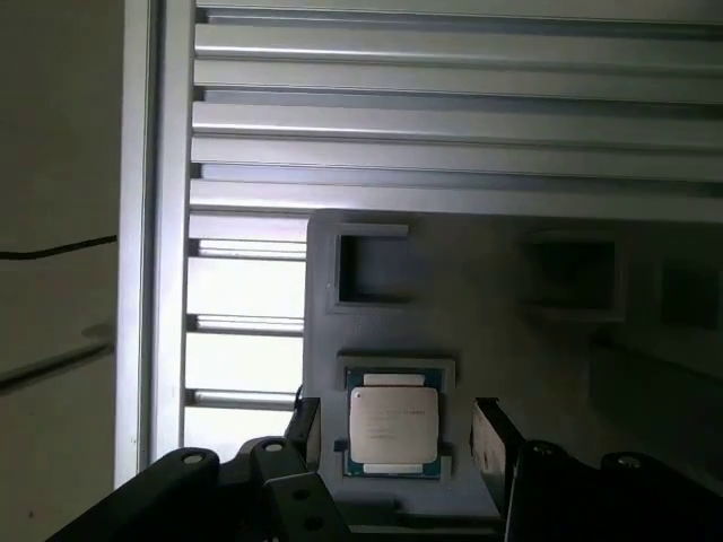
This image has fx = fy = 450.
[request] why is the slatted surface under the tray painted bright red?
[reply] it isn't red, it's silvery metal
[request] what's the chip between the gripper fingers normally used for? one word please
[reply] computing
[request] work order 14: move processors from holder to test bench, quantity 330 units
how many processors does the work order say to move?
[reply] the work order says to move 330 units.
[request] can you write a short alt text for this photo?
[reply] a black gripper reaches toward a cpu sitting in a grey tray on a slatted metal surface.
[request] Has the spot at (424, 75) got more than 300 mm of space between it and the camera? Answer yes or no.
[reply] no
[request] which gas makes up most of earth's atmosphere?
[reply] nitrogen
